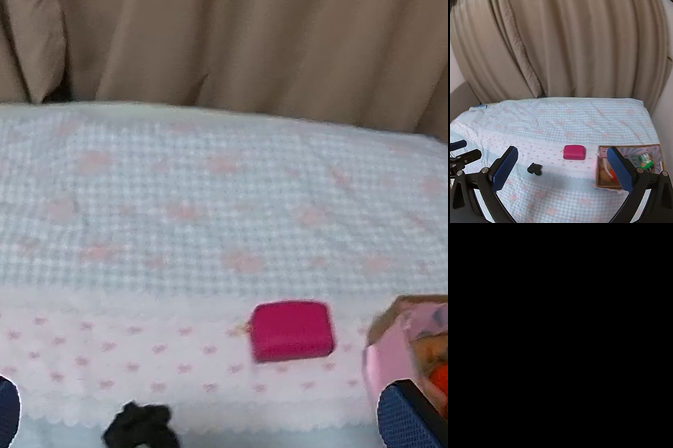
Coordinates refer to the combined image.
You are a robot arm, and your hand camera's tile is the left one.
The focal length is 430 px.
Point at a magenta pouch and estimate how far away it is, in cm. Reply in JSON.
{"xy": [292, 330], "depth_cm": 51.8}
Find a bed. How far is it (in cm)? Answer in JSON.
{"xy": [75, 251], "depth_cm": 59.6}
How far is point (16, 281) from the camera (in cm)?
55.9
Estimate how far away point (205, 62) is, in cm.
72.1
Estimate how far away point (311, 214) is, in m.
0.675
